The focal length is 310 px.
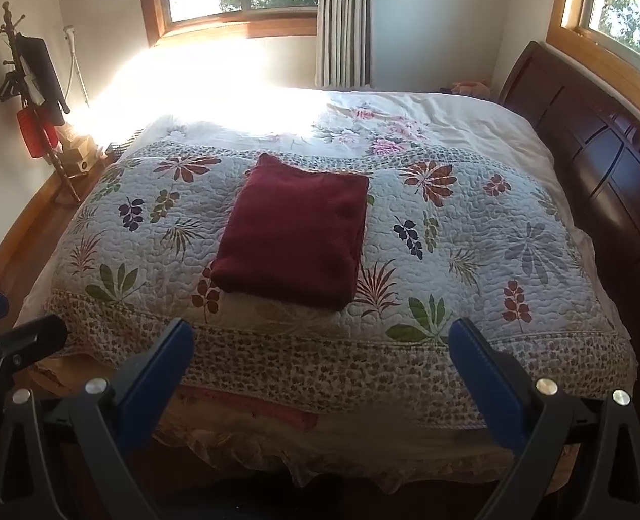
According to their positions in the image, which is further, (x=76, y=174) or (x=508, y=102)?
(x=76, y=174)

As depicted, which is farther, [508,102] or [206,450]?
[508,102]

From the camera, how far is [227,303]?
19.32 inches

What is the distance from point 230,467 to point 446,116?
165.7cm

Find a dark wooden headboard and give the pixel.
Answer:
[625, 187]

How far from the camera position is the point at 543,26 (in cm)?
102.6

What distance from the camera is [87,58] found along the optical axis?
5.500ft

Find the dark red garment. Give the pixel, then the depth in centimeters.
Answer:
(292, 236), 49.3 centimeters

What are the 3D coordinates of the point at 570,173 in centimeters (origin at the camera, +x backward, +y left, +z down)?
(-94.4, -103.3, -33.5)

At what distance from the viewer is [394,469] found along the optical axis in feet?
2.132

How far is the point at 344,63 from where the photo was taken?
1764 mm

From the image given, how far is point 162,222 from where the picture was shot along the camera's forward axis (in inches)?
22.93

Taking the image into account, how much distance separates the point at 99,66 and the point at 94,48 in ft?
0.582

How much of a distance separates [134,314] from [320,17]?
76.18 inches

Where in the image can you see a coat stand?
[31,91]

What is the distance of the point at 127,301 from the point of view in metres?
0.507

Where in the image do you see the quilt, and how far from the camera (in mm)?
[472, 253], 636 mm

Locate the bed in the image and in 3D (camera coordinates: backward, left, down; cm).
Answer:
[472,116], at (-118.4, -69.5, -63.6)

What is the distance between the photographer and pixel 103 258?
0.514 metres

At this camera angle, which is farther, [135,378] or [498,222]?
[498,222]

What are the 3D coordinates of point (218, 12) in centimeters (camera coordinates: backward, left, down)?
(-170.4, 76.9, -183.8)

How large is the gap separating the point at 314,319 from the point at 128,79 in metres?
2.602
